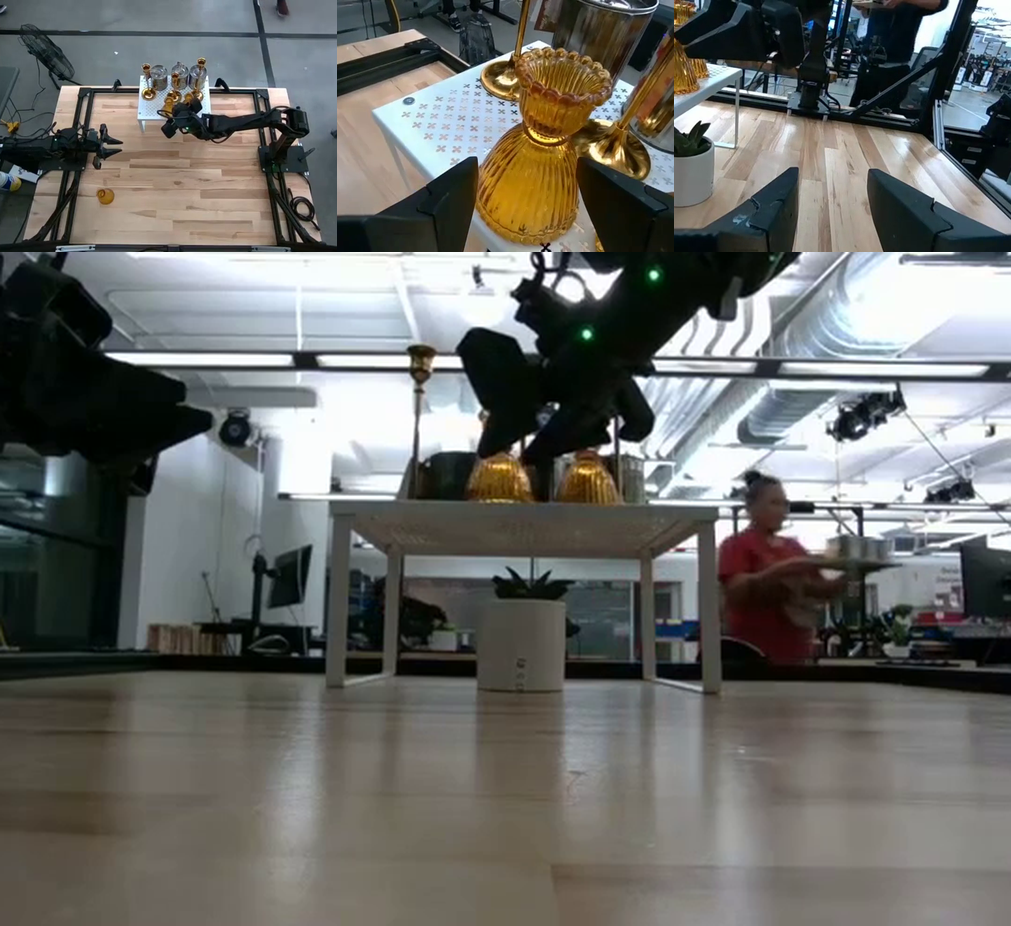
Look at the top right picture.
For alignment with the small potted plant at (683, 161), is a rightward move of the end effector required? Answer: no
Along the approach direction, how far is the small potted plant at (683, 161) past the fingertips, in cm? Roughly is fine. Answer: 19cm
